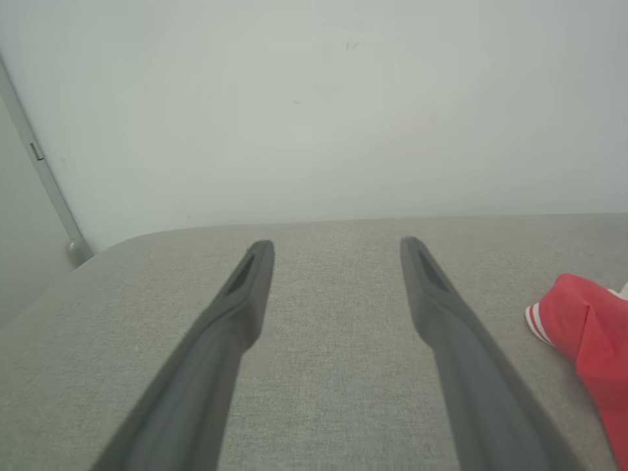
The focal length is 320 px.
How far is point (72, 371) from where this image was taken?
0.962 ft

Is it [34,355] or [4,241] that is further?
[4,241]

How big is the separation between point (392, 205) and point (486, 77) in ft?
0.97

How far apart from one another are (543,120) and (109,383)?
743 millimetres

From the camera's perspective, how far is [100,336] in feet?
1.07

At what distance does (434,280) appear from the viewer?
81 millimetres

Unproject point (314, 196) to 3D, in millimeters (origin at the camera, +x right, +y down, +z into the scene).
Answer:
(3, -84, 682)

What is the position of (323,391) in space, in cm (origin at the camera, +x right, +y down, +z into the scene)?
(0.7, 11.5, 24.0)

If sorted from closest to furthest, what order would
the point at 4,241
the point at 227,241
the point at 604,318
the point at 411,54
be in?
1. the point at 604,318
2. the point at 227,241
3. the point at 411,54
4. the point at 4,241

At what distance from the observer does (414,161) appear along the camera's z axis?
61.9 centimetres

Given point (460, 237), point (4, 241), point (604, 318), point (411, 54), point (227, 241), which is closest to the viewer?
point (604, 318)

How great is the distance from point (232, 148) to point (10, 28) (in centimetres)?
44.5

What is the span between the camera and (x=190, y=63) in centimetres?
58.8

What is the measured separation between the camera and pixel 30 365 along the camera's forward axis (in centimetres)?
30.7

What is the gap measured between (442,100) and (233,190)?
1.491 feet

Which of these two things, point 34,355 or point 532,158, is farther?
point 532,158

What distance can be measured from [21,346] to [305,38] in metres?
0.57

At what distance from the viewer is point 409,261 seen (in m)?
0.09

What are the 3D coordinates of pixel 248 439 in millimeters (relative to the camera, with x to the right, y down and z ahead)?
(-43, 135, 220)

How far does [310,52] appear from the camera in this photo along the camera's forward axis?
0.56 m

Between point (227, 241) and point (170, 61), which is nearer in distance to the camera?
point (227, 241)

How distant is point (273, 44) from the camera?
0.56 metres

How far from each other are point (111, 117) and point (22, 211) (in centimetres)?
25.4
